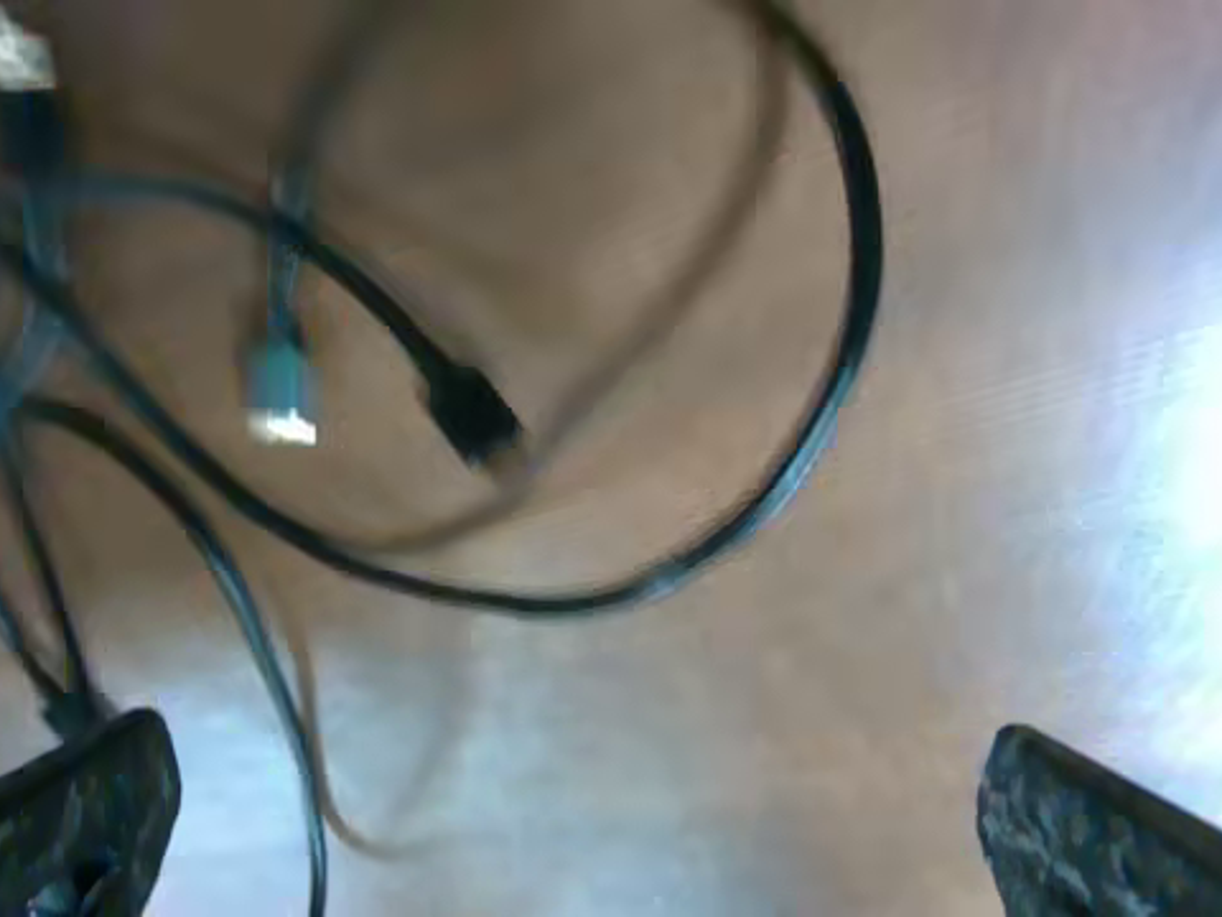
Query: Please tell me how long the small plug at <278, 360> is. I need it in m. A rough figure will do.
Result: It's 0.03 m long.
